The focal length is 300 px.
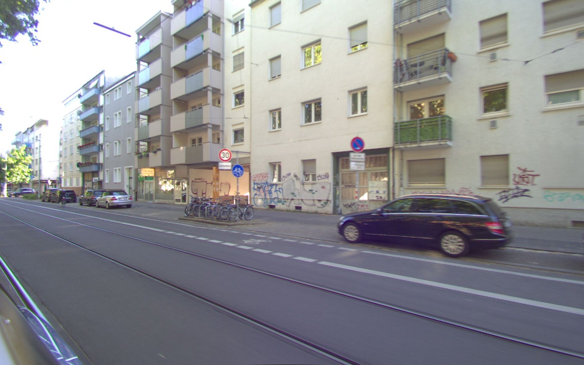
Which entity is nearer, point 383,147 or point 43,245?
point 43,245

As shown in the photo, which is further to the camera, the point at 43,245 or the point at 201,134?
the point at 201,134

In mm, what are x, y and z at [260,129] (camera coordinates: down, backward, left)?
(-3449, -20794, 1817)

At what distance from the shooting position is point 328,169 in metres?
17.1

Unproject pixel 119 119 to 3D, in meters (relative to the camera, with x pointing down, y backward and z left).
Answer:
(-7.69, -38.50, 21.36)

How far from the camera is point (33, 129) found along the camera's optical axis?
79.9 metres

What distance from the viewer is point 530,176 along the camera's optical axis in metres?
11.3

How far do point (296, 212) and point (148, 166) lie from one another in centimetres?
1787

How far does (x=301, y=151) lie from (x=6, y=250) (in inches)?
545

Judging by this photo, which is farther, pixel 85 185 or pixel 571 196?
pixel 85 185

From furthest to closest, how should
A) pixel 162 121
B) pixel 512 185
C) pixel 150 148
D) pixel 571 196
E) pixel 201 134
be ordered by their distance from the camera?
1. pixel 150 148
2. pixel 162 121
3. pixel 201 134
4. pixel 512 185
5. pixel 571 196

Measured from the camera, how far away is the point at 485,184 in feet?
40.5

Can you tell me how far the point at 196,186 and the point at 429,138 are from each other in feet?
68.5

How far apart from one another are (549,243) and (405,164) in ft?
22.1

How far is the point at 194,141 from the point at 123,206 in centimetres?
812

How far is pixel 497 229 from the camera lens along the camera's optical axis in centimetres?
668

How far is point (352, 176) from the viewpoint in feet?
55.0

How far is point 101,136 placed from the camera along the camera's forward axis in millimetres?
42803

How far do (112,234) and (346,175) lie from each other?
38.2 ft

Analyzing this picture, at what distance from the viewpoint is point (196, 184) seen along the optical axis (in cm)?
2794

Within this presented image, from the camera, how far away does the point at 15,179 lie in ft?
215

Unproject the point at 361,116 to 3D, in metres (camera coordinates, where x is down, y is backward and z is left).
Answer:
(-3.26, -15.72, -3.85)

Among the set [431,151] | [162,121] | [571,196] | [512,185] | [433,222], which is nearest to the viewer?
[433,222]
